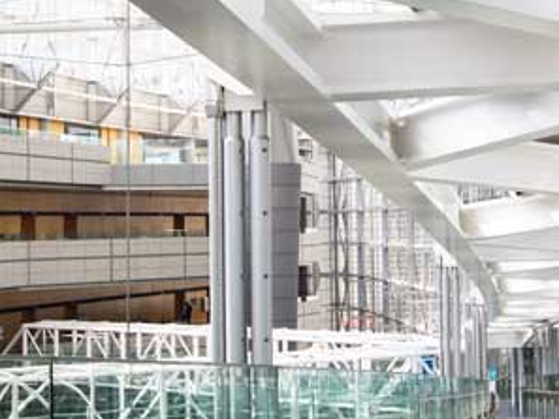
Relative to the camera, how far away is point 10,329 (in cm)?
614

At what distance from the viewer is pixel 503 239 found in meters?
20.1

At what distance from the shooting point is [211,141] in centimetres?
1031

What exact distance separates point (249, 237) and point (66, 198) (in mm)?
3523

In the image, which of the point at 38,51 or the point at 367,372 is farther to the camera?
the point at 367,372

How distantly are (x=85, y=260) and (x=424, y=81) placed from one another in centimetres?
298

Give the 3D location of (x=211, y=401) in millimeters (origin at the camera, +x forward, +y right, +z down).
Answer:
(4909, -215, 611)

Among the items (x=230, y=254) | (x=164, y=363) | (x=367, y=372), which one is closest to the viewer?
(x=164, y=363)

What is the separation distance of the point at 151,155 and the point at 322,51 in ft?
4.07

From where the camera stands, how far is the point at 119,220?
8335 millimetres

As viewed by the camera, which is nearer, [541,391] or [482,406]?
[482,406]

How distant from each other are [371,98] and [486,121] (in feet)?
8.01

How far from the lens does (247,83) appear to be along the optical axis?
30.9ft

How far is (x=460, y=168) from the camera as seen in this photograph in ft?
45.8

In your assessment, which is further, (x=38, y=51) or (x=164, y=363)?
(x=38, y=51)

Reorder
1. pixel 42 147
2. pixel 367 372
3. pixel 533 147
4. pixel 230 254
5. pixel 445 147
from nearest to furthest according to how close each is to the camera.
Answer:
pixel 42 147
pixel 367 372
pixel 230 254
pixel 445 147
pixel 533 147

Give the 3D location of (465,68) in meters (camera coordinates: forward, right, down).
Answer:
(9.37, 1.14, -0.86)

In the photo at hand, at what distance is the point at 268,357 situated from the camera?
10302mm

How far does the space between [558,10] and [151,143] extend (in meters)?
3.06

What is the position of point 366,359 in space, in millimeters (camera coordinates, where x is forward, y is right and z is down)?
(24195, 1363, 2369)

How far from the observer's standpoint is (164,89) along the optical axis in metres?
9.76

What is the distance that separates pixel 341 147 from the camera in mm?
11966

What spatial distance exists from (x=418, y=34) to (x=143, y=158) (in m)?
1.86
